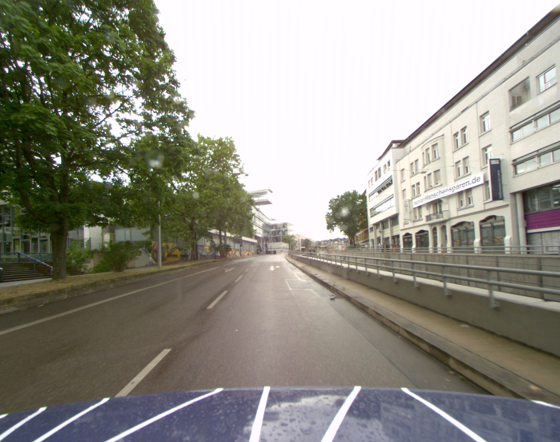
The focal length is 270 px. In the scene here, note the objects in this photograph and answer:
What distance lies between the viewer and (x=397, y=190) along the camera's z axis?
4738 cm

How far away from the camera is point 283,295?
9435mm

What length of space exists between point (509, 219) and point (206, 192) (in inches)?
1110

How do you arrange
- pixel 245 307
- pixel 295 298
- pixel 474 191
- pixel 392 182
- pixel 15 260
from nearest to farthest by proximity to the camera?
1. pixel 245 307
2. pixel 295 298
3. pixel 15 260
4. pixel 474 191
5. pixel 392 182

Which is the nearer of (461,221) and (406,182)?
(461,221)

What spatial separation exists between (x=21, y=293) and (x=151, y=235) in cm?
2366

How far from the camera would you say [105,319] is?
6.68 meters

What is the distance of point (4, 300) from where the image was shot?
815 cm

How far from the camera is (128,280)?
14.5 metres

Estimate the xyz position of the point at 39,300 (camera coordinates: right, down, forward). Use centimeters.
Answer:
(-851, 278, 880)

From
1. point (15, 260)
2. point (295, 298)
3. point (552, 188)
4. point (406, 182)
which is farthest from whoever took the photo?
point (406, 182)

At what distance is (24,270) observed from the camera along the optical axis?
20161 mm

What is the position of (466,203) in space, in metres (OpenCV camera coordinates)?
(20.97, -1.79, 31.84)

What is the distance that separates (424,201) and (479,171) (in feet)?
30.2

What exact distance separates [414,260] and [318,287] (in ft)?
43.6

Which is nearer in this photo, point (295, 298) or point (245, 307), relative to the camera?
point (245, 307)

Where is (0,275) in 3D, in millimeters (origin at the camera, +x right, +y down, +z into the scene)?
(-19053, 3686, 17046)

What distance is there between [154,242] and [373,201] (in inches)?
1801

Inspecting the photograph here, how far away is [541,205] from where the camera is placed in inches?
1021

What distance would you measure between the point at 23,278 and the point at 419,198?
4526 cm

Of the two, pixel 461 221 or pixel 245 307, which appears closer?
pixel 245 307

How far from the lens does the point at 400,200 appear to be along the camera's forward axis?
46.5 metres

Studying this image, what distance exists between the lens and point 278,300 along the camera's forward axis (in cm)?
845
